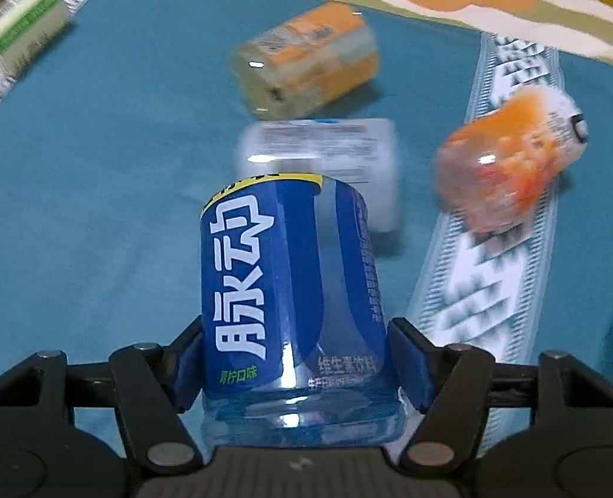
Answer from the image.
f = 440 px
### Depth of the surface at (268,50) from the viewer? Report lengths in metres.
Somewhere near 0.231 m.

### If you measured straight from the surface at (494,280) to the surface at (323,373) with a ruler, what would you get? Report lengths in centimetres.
Straight line: 16.0 cm.

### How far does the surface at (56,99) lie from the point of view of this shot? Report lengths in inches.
Somewhere near 12.3 in.

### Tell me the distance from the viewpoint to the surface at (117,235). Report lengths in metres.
Estimated at 0.259 m.

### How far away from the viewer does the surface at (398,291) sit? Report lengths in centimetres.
Roughly 23.4 cm.

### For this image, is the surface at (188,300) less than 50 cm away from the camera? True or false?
true

